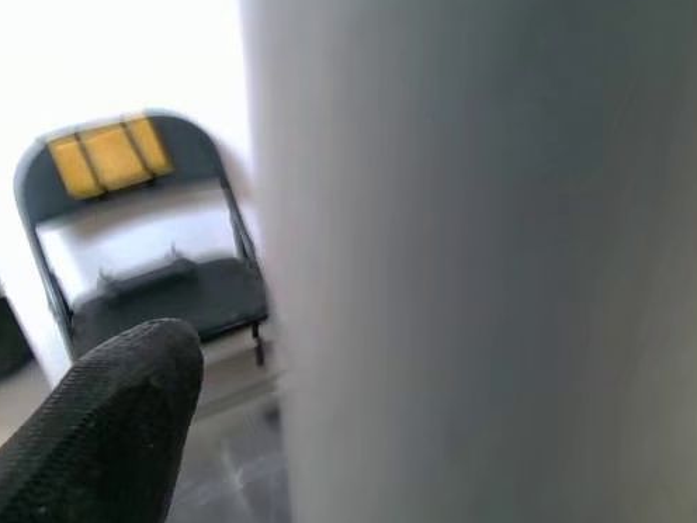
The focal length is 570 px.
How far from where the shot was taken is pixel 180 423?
3.24 inches

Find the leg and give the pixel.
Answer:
(488,294)

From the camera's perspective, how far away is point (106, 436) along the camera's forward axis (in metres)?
0.067

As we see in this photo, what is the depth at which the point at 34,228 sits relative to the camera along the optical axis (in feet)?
3.035

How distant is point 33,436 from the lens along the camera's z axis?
65 mm

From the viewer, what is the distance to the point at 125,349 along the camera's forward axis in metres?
0.085

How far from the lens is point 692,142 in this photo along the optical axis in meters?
0.073

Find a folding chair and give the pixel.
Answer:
(137,239)

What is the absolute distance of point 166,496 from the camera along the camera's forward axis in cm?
7.7
